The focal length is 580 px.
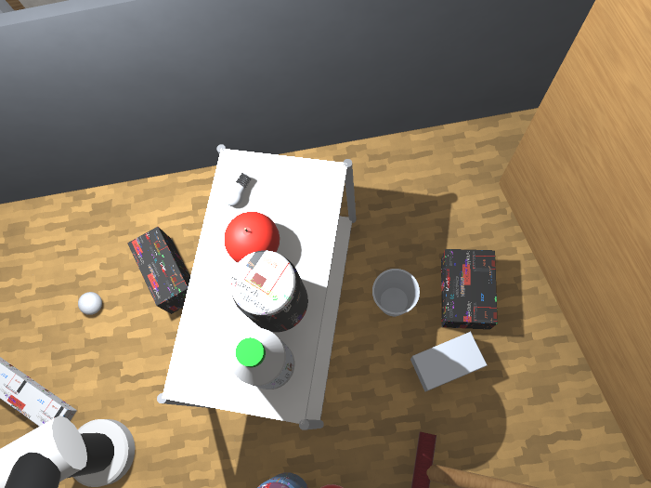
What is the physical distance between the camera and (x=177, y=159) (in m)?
1.111

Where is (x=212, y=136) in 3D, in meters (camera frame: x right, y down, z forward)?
(-0.207, -0.197, 1.048)

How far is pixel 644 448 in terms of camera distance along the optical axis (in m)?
0.845

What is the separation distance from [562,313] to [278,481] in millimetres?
528

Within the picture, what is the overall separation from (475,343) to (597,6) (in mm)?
508

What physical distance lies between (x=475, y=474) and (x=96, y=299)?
26.92 inches

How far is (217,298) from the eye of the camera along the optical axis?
766mm

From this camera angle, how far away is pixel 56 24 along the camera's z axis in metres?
0.723

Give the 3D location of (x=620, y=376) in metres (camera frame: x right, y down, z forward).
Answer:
(0.421, 0.189, 0.838)

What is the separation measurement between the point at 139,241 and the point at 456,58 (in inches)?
23.81

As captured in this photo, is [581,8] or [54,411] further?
[54,411]

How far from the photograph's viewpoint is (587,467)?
0.892 m

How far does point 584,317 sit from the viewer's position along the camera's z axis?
2.905 feet

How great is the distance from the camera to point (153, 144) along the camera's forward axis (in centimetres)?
104.3

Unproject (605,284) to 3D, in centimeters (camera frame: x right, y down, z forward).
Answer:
(37.4, 5.4, 78.4)

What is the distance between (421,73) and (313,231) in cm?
36.7

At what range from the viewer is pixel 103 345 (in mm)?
1002

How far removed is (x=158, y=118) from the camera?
96.5cm

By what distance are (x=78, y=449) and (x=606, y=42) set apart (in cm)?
80.8
